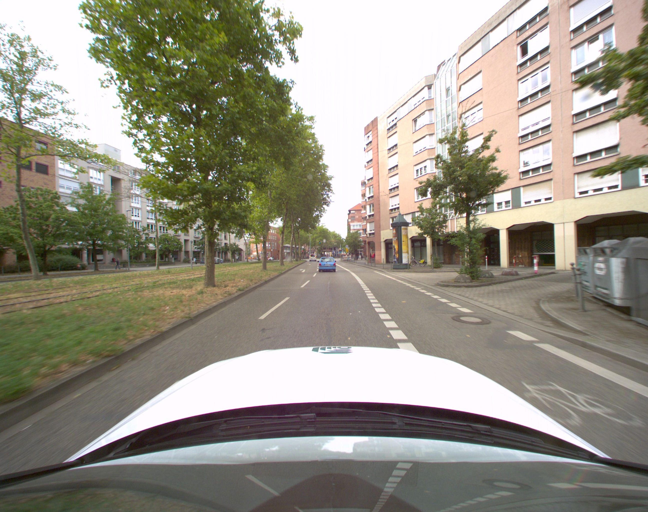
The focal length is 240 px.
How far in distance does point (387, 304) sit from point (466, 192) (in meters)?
7.63

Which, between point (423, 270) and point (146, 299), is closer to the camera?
point (146, 299)

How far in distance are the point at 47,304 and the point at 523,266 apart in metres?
28.3

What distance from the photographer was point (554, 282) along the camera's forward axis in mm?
10937

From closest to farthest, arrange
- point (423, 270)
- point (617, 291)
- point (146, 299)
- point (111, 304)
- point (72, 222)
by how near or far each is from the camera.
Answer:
point (617, 291), point (111, 304), point (146, 299), point (423, 270), point (72, 222)

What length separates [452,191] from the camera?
1233 cm

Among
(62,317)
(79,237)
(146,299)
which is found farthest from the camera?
(79,237)

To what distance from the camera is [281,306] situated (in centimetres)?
726

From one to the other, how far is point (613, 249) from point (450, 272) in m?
13.1

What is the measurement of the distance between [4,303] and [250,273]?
10.9 metres

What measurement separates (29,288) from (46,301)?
6.15 metres

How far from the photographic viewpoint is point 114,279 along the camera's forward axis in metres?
16.7

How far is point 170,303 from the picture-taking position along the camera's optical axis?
21.5 feet

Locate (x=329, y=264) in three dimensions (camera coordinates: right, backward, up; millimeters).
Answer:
(112, -21361, -897)

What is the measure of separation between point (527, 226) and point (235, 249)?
74801mm

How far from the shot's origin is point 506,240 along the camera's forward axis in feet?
64.1

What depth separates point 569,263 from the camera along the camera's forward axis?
7360mm

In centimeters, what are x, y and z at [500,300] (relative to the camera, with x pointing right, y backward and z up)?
(543, -766, -143)

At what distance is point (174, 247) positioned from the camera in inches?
2020

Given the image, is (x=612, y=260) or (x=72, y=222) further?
(x=72, y=222)

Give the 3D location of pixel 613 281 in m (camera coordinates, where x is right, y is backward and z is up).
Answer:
(5.84, -4.97, -0.54)

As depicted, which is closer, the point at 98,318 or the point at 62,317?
the point at 98,318

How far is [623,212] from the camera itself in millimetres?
14499
